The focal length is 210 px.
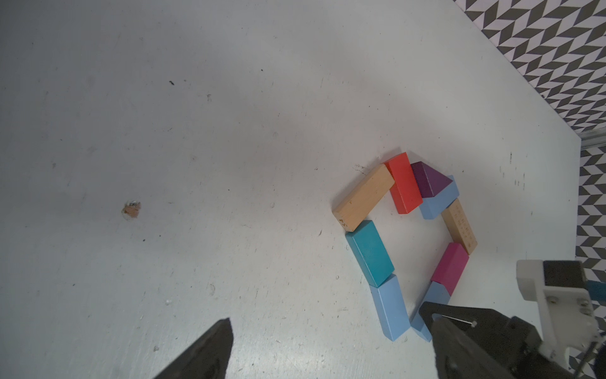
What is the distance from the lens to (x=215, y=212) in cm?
17.1

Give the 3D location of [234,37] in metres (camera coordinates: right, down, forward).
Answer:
(-0.068, -0.131, 0.186)

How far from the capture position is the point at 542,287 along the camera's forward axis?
0.183m

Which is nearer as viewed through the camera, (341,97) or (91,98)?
(91,98)

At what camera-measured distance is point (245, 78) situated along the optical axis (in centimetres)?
18.8

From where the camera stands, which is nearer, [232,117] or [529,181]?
[232,117]

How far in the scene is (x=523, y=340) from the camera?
0.159 meters

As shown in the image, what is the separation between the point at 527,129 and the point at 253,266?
0.561 m

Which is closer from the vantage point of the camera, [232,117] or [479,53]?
[232,117]

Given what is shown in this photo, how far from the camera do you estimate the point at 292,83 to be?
20.9 centimetres

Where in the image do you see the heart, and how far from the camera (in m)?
(362, 196), 0.221 m

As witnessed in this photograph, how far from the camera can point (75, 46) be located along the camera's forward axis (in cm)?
14.1

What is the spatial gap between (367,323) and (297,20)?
0.307 m

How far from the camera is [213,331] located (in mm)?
83

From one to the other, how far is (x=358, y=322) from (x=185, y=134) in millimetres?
234

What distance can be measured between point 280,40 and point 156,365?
0.895 feet

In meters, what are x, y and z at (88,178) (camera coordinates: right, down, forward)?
(-0.148, -0.011, 0.139)

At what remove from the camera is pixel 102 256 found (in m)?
0.140
